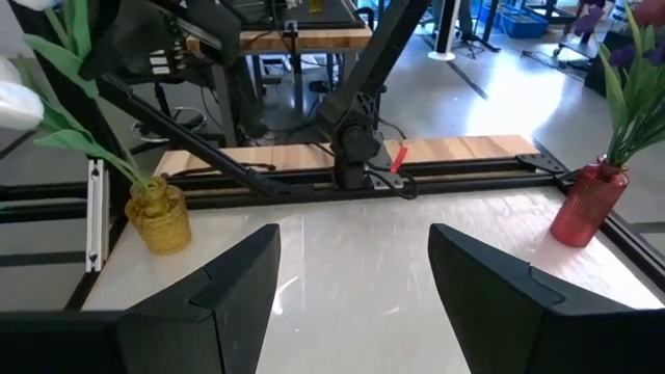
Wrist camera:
Query: Do you agree or disagree: the gripper isn't to the left of the long leaf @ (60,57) in the wrist camera image.
(A) disagree
(B) agree
Result: B
Query: A stop to keep the yellow vase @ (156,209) from being shoved away by the gripper should go on which side of the yellow vase, right or left, in the camera's view?
(A) left
(B) right
Result: A
Query: Would a person facing the camera need to reach to their left to get the long leaf?
(A) no
(B) yes
Result: A
Query: Suppose scene points in front of the lens get negative z values. Which object's z is the maximum of the two, the long leaf or the yellow vase?
(A) the yellow vase
(B) the long leaf
Result: B
Query: If this picture were rotated 90 degrees counterclockwise, which of the yellow vase or the long leaf would be further left?
(A) the yellow vase
(B) the long leaf
Result: B
Query: With two side-by-side cameras at this spot, which would have the smaller pixel offset between views: the yellow vase or the long leaf?
(A) the yellow vase
(B) the long leaf
Result: A
